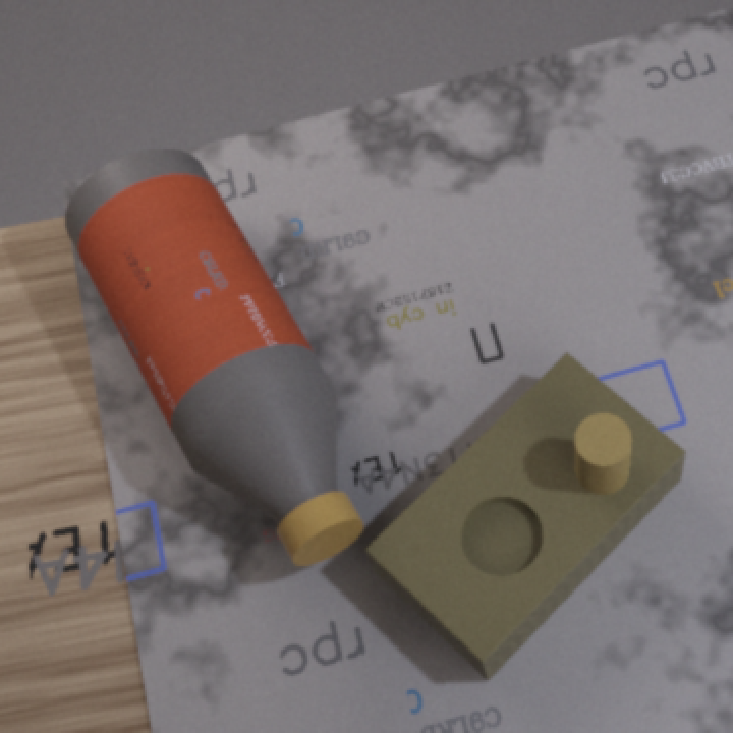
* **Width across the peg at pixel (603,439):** 21 mm
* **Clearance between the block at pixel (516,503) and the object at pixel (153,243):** 8 mm
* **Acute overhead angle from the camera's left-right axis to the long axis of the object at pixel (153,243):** 62°
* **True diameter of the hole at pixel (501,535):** 31 mm
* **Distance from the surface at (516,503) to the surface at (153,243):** 175 mm
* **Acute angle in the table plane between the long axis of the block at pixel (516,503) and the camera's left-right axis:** 44°
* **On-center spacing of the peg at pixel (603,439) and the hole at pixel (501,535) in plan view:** 46 mm
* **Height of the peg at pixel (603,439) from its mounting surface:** 31 mm
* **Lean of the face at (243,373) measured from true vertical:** 84°
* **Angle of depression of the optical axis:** 64°
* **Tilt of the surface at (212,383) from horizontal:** 16°
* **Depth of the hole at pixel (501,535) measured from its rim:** 6 mm
